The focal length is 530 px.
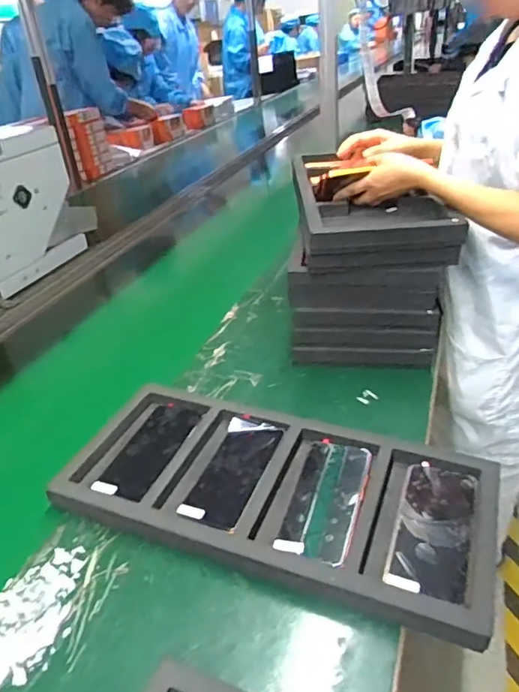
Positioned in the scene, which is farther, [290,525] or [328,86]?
[328,86]

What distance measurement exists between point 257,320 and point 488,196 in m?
0.442

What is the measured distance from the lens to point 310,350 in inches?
33.05

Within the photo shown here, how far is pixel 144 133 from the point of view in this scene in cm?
264.9

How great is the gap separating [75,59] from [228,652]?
252.5 cm

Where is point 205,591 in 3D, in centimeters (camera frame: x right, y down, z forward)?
(-5.5, 24.9, 53.6)

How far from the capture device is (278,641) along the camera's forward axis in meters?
0.495

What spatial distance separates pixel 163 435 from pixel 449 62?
7.824 feet

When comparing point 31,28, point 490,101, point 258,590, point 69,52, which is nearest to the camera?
point 258,590

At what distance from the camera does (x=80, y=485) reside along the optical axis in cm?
63.4

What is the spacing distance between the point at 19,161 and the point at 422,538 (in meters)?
1.126

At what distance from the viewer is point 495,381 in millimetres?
938

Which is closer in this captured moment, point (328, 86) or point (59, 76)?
point (328, 86)

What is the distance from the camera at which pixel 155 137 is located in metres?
2.652

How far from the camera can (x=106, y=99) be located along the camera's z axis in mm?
2554

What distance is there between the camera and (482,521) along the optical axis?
55.1cm

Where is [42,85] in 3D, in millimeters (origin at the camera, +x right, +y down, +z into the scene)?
(-730, -877, 1776)

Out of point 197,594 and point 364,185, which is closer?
point 197,594

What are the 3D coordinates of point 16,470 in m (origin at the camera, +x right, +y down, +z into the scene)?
(-0.440, 0.224, 0.954)

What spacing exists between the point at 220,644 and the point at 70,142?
1902mm

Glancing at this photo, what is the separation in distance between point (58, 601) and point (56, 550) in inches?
2.45

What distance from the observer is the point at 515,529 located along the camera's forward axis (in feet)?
4.599

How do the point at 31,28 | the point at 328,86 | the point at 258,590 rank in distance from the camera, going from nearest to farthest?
the point at 258,590 < the point at 328,86 < the point at 31,28
